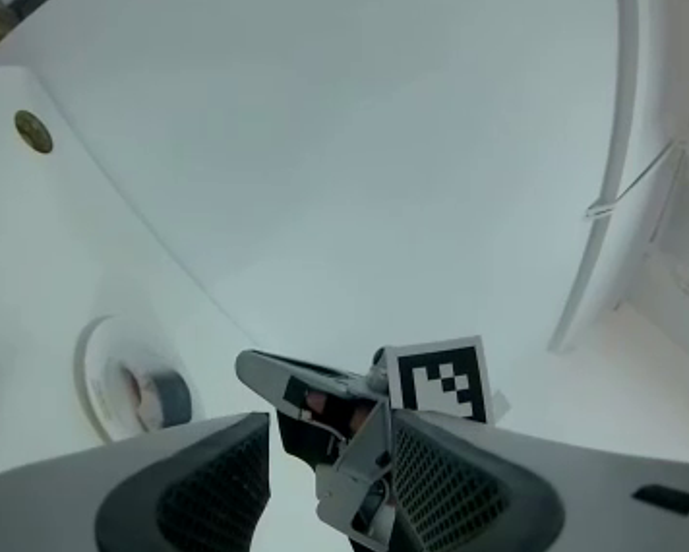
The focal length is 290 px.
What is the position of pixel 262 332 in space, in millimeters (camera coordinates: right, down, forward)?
(-190, 131, 653)

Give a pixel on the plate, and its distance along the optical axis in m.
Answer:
[101,349], 0.219 m

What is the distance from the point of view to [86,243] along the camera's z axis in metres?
0.249

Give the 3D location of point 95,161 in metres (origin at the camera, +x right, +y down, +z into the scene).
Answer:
(-0.348, -0.158, 0.315)

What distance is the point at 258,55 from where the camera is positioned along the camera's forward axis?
34.4 centimetres

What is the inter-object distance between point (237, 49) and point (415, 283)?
62.7cm

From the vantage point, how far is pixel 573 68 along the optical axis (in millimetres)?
514

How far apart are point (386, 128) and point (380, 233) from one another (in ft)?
0.703

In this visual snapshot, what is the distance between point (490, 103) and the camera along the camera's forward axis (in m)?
0.508

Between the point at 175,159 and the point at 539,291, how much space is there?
4.109 ft

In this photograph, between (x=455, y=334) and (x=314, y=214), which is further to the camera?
(x=455, y=334)

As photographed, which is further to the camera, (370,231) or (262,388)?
(370,231)

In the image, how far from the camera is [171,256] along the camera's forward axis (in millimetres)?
453

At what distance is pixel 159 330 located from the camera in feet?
1.062

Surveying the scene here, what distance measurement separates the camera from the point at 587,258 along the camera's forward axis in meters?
1.077

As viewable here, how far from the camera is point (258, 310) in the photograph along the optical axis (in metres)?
0.613

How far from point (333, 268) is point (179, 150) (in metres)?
0.371

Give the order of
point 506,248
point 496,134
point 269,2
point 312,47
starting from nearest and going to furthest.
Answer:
point 269,2 < point 312,47 < point 496,134 < point 506,248
